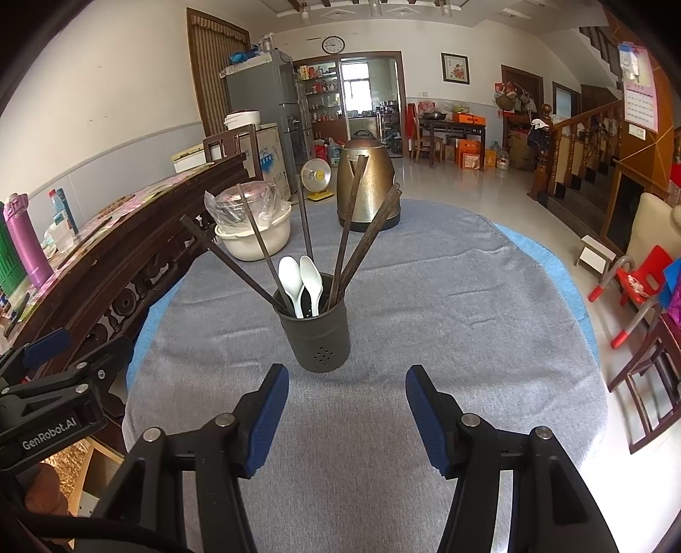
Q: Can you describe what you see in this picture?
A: A round table with a cloth over it holds a container of utensils, a kettle and a bowl with a plastic bag, in a large room with a staircase and a doorway at the back, with gripper jaws in the foreground.
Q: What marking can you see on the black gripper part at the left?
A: It has the text "GenRobot.AI" printed on it in white.
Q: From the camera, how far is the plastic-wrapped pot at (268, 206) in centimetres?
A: 49.3
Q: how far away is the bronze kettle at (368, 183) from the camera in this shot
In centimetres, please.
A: 52.7
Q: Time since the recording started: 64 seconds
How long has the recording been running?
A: 64 seconds
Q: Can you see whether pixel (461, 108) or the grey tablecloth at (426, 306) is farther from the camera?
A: pixel (461, 108)
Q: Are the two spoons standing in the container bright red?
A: No, the two spoons in the container are white.
